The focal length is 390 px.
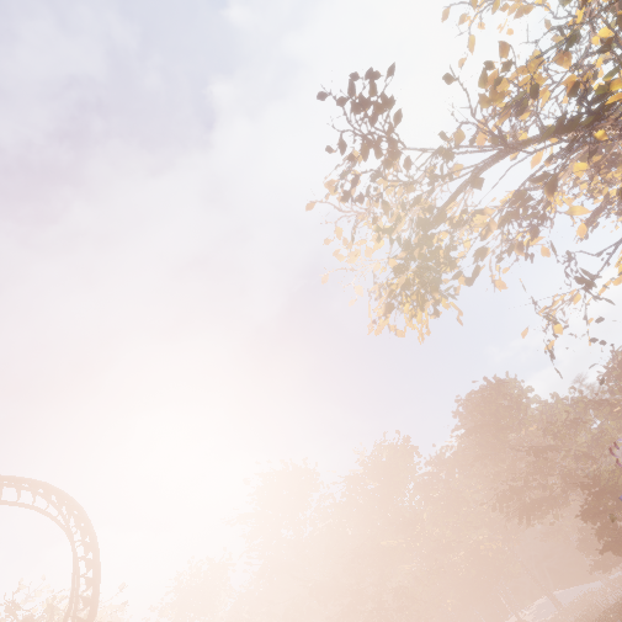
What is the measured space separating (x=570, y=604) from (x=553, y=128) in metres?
81.4

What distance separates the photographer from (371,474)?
2581 inches

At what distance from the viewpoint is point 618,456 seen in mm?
12621

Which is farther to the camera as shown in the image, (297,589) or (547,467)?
(297,589)

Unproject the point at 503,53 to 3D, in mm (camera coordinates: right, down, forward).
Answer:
(8872, -11698, 18690)

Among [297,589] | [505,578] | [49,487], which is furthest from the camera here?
[505,578]

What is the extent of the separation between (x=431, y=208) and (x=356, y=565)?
53.3 m

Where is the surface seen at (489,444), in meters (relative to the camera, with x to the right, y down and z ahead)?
(26.55, 19.83, 56.22)

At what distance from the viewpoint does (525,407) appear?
4988 cm

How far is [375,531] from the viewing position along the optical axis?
188 feet

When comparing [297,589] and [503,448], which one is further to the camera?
[297,589]

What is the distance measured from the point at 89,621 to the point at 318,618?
2028 inches

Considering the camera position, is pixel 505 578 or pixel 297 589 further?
pixel 505 578

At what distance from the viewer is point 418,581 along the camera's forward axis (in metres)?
51.2

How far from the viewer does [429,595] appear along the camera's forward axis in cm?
5241

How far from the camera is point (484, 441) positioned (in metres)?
51.3

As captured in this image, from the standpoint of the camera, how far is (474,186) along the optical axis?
21426mm

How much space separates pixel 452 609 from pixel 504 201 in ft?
263

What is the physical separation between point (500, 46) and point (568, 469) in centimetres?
4355

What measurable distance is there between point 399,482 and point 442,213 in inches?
2269

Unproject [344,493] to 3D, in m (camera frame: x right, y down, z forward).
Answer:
(5.85, 31.31, 65.04)

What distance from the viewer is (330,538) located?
2377 inches

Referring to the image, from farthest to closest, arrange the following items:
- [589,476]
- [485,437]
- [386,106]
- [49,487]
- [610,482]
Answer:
[485,437] → [589,476] → [610,482] → [49,487] → [386,106]
